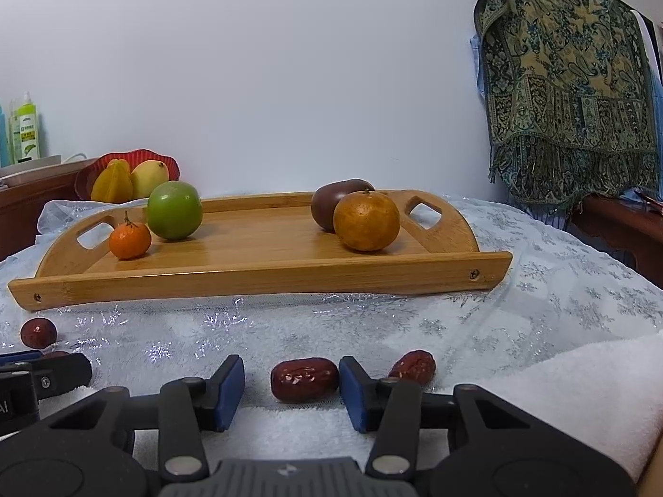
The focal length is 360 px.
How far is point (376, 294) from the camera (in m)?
0.227
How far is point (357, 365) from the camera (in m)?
0.127
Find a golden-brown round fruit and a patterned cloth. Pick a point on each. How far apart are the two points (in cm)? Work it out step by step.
Golden-brown round fruit: pixel (365, 218), depth: about 26.1 cm
Patterned cloth: pixel (569, 108), depth: about 54.9 cm
Offset across the image: about 67.3 cm
Depth offset = 54.9 - 26.1 = 28.8 cm
Distance = sqrt(offset across the image^2 + depth offset^2) = sqrt(67.3^2 + 28.8^2) = 73.2 cm
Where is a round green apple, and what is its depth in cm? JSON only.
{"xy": [174, 209], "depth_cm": 32.2}
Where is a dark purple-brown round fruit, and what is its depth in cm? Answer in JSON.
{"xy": [39, 332], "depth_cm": 18.6}
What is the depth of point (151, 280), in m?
0.220
